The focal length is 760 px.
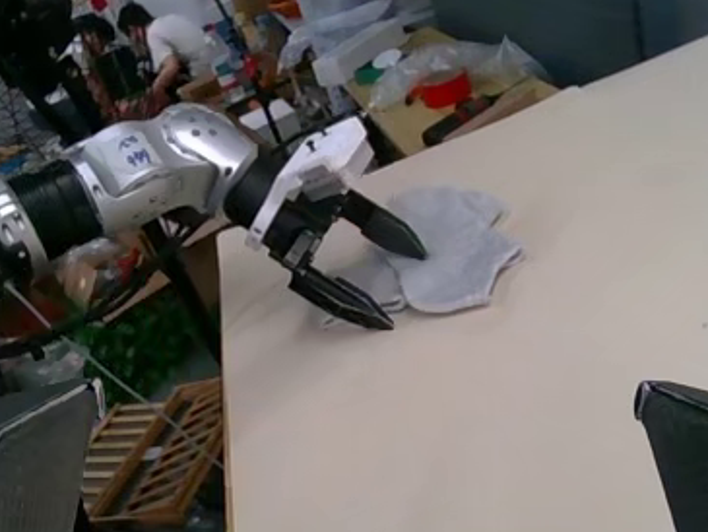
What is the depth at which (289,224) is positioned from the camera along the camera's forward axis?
0.473m

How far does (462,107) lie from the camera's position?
52.48 inches

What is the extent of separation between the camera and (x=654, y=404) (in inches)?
3.99

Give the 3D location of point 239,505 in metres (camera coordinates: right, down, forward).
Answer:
(-0.064, 0.133, 0.411)

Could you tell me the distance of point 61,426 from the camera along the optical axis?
88 millimetres

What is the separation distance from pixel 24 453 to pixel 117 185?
0.398m

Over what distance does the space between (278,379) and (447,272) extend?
0.137 m

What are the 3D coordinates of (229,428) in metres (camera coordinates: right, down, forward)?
(-0.080, 0.104, 0.480)

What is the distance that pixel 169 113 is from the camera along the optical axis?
1.627 ft

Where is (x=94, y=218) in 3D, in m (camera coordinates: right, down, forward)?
(-0.155, -0.028, 0.452)

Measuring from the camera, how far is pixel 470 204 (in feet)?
1.968

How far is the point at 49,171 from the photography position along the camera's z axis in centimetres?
44.5

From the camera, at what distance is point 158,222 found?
51.6cm

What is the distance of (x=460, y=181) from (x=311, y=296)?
0.233 m

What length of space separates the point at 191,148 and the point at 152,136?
0.98 inches

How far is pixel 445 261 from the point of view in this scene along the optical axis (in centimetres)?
54.2
